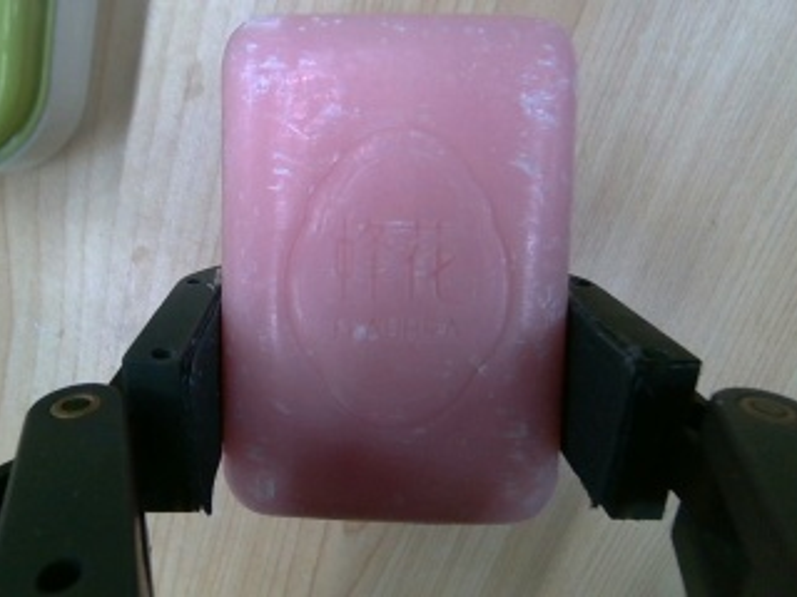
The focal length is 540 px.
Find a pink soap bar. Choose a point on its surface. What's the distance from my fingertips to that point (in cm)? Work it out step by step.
Where the fingertips would meet: at (372, 334), depth ≈ 11.4 cm
Pink soap bar: at (397, 115), depth ≈ 7.0 cm
Ahead = object depth - fingertip depth = 7.0 - 11.4 = -4.4 cm
Right of the fingertips ≈ 0.0 cm
Down from the fingertips ≈ -3.1 cm
Distance = √(ahead² + right² + down²) = √((-4.4)² + 0.0² + (-3.1)²) = 5.4 cm
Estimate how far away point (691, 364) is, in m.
0.065
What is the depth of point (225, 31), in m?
0.127
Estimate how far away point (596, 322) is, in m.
0.074
